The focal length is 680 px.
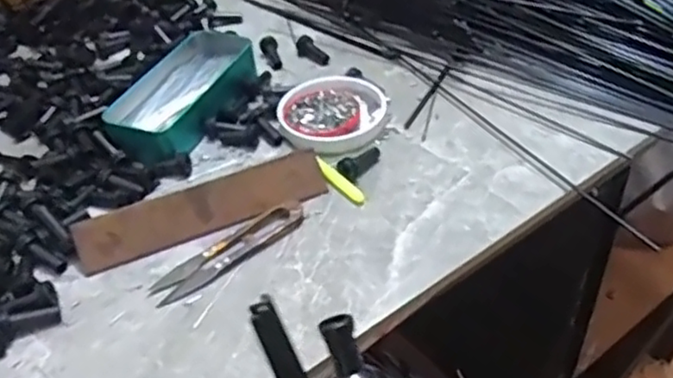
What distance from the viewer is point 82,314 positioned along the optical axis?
0.445 meters

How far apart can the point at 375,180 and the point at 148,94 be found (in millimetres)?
229

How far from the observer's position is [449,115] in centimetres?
57.4

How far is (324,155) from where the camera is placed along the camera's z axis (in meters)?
0.547

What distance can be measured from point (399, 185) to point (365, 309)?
4.64 inches

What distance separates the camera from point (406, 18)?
2.194 feet

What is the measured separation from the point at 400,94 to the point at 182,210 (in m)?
0.225

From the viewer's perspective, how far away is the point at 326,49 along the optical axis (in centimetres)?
68.9

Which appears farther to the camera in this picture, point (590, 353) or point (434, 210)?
point (590, 353)

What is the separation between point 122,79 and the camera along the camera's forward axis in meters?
0.618

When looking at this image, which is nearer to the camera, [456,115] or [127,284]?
[127,284]

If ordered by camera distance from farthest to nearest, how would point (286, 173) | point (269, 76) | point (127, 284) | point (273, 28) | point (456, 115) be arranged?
point (273, 28)
point (269, 76)
point (456, 115)
point (286, 173)
point (127, 284)

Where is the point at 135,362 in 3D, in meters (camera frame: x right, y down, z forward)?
(-0.122, 0.106, 0.412)

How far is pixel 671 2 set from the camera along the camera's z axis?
1.898 ft

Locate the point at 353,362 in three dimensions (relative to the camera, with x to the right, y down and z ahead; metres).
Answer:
(0.006, 0.061, 0.239)

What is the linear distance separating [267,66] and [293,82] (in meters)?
0.039

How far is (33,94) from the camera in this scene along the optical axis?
0.646m

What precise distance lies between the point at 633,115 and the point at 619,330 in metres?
0.846

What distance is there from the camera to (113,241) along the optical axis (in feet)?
1.557

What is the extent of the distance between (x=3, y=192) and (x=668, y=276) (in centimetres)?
121.8

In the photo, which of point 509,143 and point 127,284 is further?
point 509,143

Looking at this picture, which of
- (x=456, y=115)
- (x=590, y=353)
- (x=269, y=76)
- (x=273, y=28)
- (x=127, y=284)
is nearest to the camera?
(x=127, y=284)

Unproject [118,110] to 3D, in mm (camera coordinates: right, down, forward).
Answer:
(-188, -67, 585)
